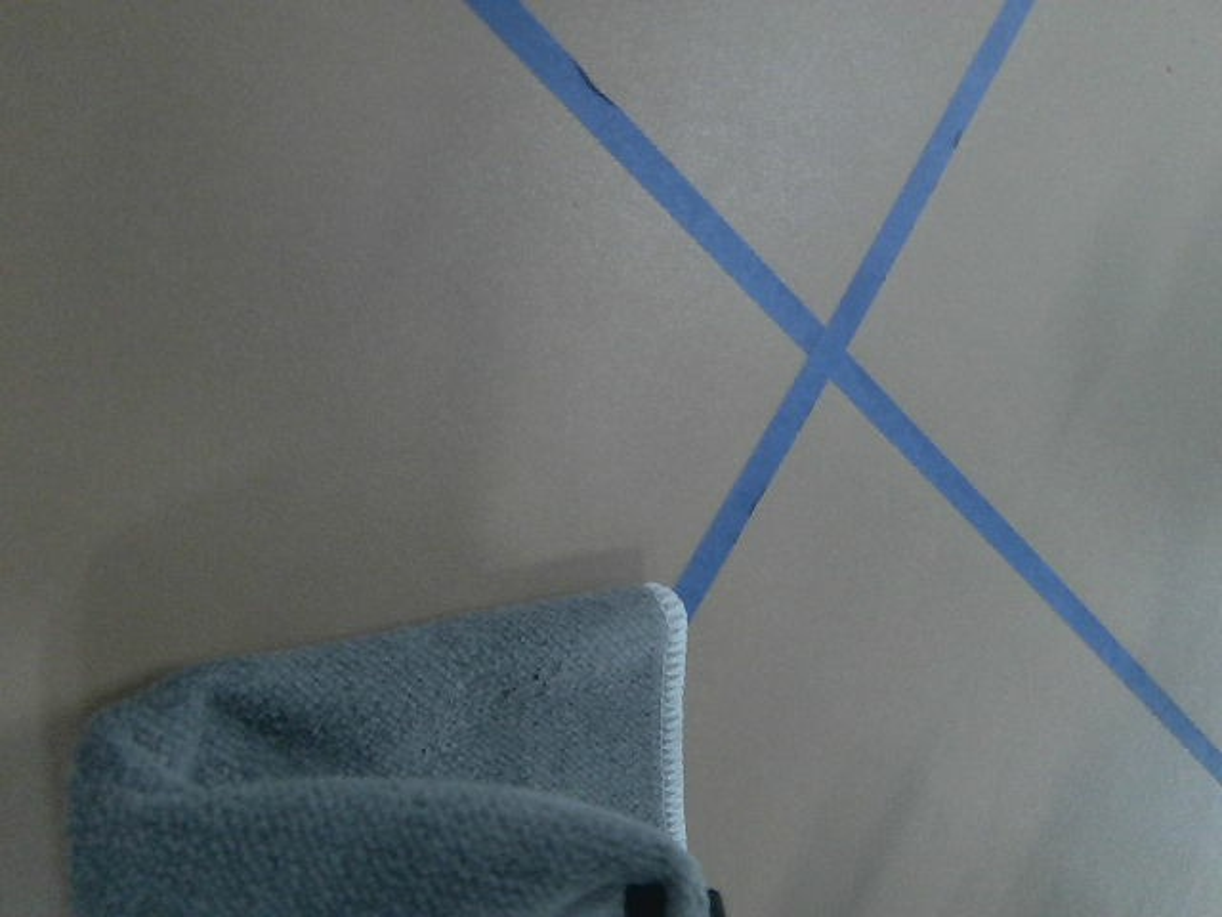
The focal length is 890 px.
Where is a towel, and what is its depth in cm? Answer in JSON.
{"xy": [380, 747], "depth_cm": 18.1}
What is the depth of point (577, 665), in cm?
20.3
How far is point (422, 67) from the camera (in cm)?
19.1
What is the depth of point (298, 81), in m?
0.179
